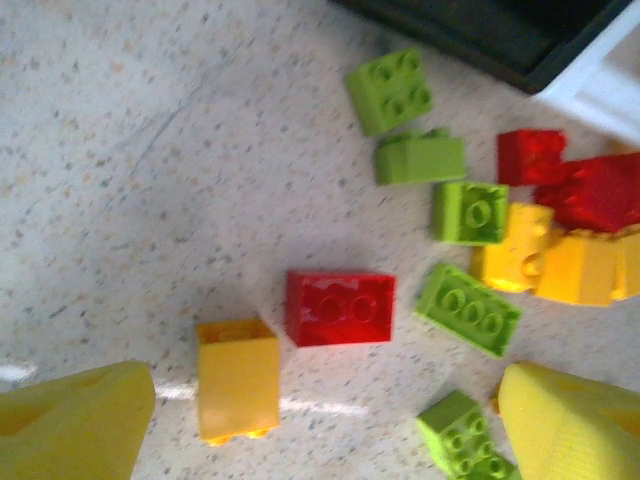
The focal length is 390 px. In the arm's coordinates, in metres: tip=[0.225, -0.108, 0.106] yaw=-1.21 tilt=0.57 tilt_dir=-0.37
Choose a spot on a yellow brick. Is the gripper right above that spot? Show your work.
Yellow brick: at (238, 378)
Going straight down, the gripper lands at: (244, 301)
Error right in the image ≈ -0.009 m
Error up in the image ≈ -0.022 m
Image right, in the arm's axes = (cos(yaw), sin(yaw)) = (cos(-1.21), sin(-1.21)) = (0.353, -0.936)
Image up, in the arm's axes = (-sin(yaw), cos(yaw)) = (0.936, 0.353)
Move = error right · image right + error up · image up = -0.009 · (0.353, -0.936) + (-0.022) · (0.936, 0.353) = (-0.024, 0.001) m
New position = tip + move = (0.225, -0.108) + (-0.024, 0.001) = (0.201, -0.107) m
Distance to move = √((-0.024)² + 0.001²) = 0.024 m
Lined up (within 0.02 m)? 0.024 ≥ 0.02, so no
